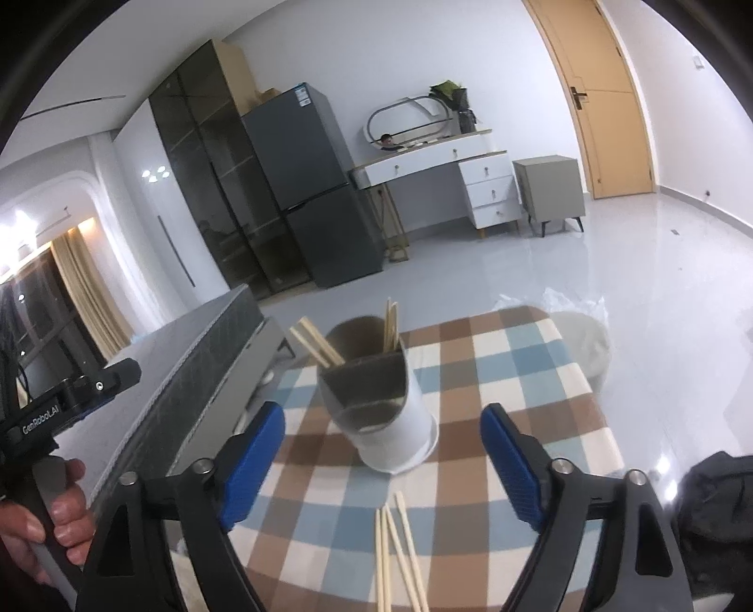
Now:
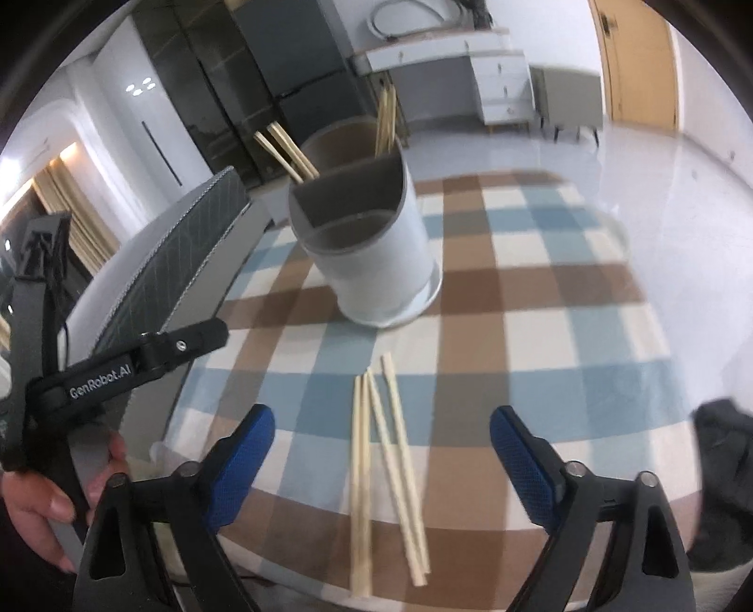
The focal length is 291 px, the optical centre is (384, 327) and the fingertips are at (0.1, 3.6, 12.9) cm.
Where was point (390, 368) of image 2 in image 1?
[401, 503]
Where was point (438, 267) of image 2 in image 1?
[436, 422]
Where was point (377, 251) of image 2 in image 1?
[390, 431]
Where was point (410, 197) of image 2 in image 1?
[412, 386]
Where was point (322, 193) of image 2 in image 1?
[346, 379]
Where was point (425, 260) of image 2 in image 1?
[425, 424]
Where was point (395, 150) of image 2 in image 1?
[399, 348]
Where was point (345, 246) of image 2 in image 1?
[366, 425]
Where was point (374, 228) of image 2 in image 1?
[387, 415]
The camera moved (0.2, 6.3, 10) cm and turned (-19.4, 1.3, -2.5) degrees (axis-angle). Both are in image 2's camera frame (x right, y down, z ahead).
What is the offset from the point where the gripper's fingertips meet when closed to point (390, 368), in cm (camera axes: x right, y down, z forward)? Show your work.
Match in image 1: (401, 503)
Lens distortion: too large to triangulate
Depth ~ 26.3 cm
Right of the camera = (x - centre x) * depth / focal length = (390 - 384) * 26.3 / 291 = 0.5 cm
Down from the camera = (y - centre y) * depth / focal length = (368 - 327) * 26.3 / 291 = 3.7 cm
Offset = (right, down, depth) - fingertips = (0.5, 3.7, 26.3) - (0.1, 3.6, 12.9) = (0.4, 0.1, 13.4) cm
Between the fingers? no
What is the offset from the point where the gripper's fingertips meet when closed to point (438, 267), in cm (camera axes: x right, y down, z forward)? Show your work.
Match in image 1: (436, 422)
Lens distortion: too large to triangulate
Depth ~ 29.8 cm
Right of the camera ~ 5.8 cm
Down from the camera ~ -6.3 cm
Offset = (right, down, depth) - fingertips = (5.8, -6.3, 29.8) - (0.1, 3.6, 12.9) = (5.7, -9.9, 16.9) cm
Between the fingers? no
